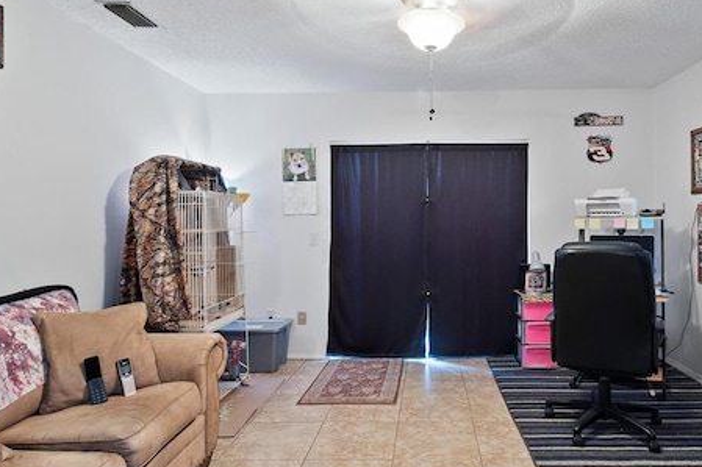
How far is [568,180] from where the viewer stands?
438cm

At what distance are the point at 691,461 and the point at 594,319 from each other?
0.88m

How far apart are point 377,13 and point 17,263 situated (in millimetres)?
2338

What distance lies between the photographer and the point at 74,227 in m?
3.09

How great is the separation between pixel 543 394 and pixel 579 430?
853mm

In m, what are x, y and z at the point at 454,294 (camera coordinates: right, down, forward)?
(0.99, 0.58, 4.51)

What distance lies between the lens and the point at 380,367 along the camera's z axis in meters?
4.30

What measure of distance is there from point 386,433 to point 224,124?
3.27m

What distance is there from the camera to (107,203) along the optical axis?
3.39 m

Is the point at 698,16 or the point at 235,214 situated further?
the point at 235,214

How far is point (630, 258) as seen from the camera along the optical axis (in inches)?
95.4

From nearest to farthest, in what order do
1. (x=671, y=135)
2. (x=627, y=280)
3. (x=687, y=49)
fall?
(x=627, y=280) < (x=687, y=49) < (x=671, y=135)

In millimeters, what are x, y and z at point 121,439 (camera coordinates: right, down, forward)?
(-859, 784, 1933)

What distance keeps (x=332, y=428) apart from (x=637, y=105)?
3.90m

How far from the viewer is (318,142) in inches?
184

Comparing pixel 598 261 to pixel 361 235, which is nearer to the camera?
pixel 598 261

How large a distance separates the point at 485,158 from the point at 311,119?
1.69m

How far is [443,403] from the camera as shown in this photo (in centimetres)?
338

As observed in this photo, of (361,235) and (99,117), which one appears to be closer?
(99,117)

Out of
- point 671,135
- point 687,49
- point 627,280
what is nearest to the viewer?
point 627,280

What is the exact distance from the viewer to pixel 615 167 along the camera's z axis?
14.1ft

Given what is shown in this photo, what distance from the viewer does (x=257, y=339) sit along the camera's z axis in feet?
14.2

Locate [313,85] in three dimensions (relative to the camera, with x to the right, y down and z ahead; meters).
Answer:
(-0.31, -1.32, 4.39)
